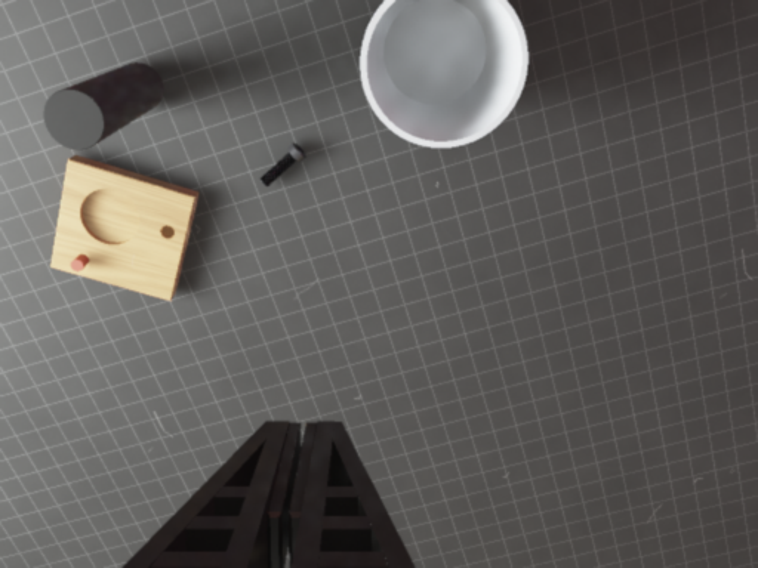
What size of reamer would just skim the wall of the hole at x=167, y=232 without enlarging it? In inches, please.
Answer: 0.3 in
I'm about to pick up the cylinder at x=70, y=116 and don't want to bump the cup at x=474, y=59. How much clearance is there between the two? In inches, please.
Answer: 3.7 in
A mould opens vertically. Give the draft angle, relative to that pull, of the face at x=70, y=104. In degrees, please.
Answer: 90 deg
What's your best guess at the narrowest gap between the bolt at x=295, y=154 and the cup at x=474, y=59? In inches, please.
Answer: 1.9 in
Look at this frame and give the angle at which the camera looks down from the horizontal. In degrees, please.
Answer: 67 deg
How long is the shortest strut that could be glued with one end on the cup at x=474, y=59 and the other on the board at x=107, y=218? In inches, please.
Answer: 4.1 in
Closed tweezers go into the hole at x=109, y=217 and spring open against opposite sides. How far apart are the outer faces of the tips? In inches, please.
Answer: 1.1 in
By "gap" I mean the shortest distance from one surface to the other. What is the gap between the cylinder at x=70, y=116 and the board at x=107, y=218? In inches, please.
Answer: 1.2 in
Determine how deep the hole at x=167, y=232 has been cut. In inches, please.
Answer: 0.2 in
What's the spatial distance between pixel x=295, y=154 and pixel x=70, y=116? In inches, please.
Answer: 4.3 in
